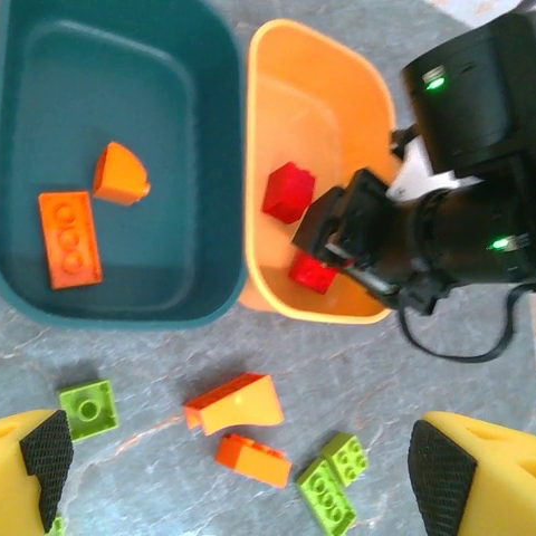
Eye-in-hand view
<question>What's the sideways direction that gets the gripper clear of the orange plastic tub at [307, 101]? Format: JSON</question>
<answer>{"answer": "left"}</answer>
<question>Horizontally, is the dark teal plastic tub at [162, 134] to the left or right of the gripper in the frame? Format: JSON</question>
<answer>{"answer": "left"}</answer>
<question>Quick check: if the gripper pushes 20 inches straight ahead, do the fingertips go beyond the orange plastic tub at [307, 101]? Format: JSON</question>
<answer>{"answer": true}</answer>
